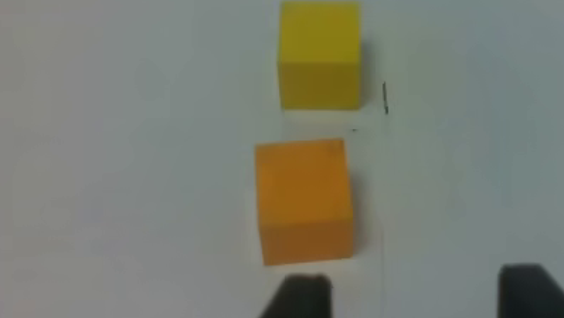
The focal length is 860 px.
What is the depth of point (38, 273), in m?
0.36
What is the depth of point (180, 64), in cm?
43.8
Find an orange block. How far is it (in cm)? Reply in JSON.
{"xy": [302, 199], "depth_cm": 35.9}
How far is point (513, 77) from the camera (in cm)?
44.5
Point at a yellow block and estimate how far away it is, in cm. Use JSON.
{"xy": [320, 53], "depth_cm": 39.8}
